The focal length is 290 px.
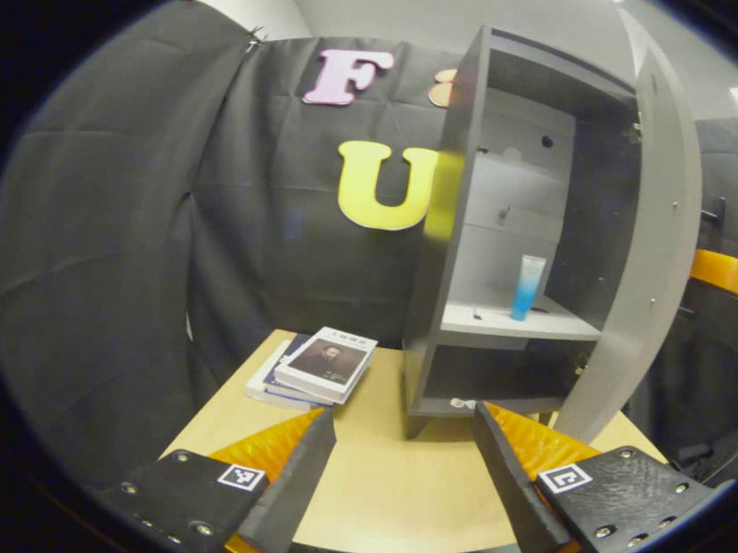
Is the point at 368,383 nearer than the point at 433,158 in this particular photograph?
Yes

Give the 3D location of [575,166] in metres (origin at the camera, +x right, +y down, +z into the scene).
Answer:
(0.577, -0.365, 0.598)

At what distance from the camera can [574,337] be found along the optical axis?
1.482 ft

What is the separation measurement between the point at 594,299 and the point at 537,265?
20.8cm

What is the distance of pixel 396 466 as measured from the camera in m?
0.463

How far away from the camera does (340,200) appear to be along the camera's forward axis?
0.897 metres

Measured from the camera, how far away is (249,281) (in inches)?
37.18

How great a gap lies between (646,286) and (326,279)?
0.892 meters

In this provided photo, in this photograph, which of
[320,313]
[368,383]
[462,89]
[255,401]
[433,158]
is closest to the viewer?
[462,89]

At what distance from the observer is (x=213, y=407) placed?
0.546 meters

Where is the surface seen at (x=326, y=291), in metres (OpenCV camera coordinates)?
(-0.145, 0.058, 0.960)

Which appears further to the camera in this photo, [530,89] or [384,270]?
[384,270]

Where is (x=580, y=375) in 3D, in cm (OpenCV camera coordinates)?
(46.3, 25.5, 46.8)

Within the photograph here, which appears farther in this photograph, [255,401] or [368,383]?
[368,383]

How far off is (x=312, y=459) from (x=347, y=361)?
1.950ft

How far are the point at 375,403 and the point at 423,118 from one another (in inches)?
41.29

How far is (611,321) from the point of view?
0.413 m

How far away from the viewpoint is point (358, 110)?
85.3cm

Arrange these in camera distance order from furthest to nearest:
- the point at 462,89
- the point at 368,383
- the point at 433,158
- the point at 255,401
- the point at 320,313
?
the point at 320,313 > the point at 433,158 > the point at 368,383 > the point at 255,401 > the point at 462,89

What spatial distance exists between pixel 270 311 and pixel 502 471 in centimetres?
99.2

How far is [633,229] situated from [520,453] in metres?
0.581

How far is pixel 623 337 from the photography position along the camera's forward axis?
1.211 ft

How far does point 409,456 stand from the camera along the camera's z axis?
1.620 ft
